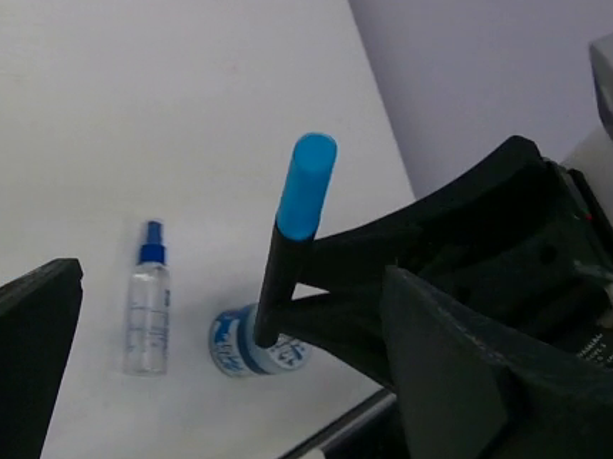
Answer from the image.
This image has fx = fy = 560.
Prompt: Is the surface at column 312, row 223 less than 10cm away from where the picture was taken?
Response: No.

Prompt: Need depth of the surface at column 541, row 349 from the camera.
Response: Approximately 9.4cm.

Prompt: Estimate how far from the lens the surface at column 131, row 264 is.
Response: Approximately 46.7cm.

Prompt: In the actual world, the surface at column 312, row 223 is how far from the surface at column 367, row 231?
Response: Approximately 5.0cm.

